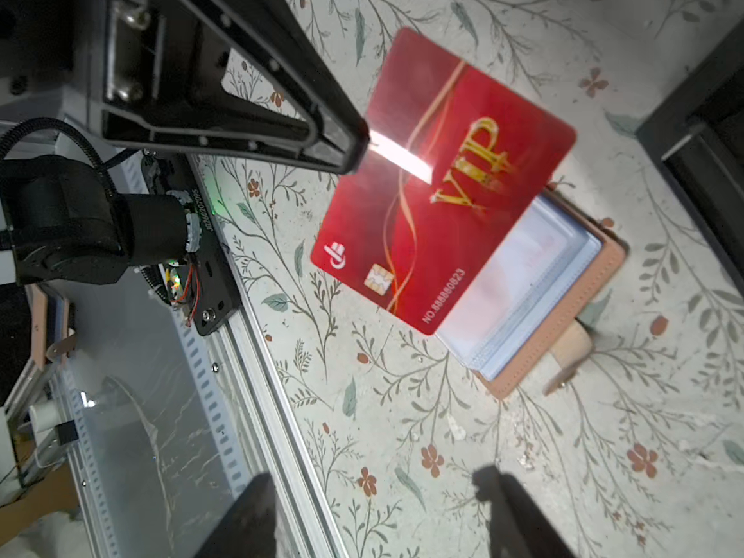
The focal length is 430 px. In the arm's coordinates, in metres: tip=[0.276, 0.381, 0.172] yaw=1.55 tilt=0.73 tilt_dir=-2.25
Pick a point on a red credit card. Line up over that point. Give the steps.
Red credit card: at (465, 155)
Where the gripper would land: (568, 347)
Error right in the picture: about -0.002 m
Error up in the picture: about 0.075 m
Picture right, in the arm's axes = (cos(yaw), sin(yaw)) = (cos(1.55), sin(1.55)) = (0.021, 1.000)
Picture up, in the arm's axes = (-sin(yaw), cos(yaw)) = (-1.000, 0.021)
Move = error right * picture right + error up * picture up = -0.002 * (0.021, 1.000) + 0.075 * (-1.000, 0.021) = (-0.075, 0.000) m
New position = tip + move = (0.276, 0.381) + (-0.075, 0.000) = (0.201, 0.381) m
Distance to move = sqrt((-0.075)^2 + 0.000^2) = 0.075 m
Lined up before the move (within 0.02 m)? 0.075 >= 0.02, so no
